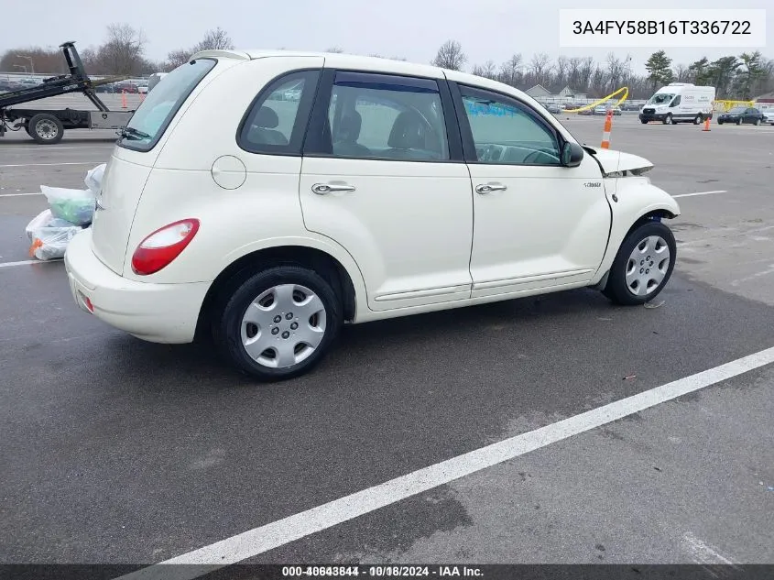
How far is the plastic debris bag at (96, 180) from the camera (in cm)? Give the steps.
Opposite edges: (104, 163), (95, 196)
Physical span ≈ 34.2 cm
Apparent span = sqrt((104 - 95)^2 + (196 - 163)^2) = 34 px
Focal length ≈ 630 px
Depth = focal length * physical span / apparent span = 630 * 34.2 / 34 = 633.7 cm
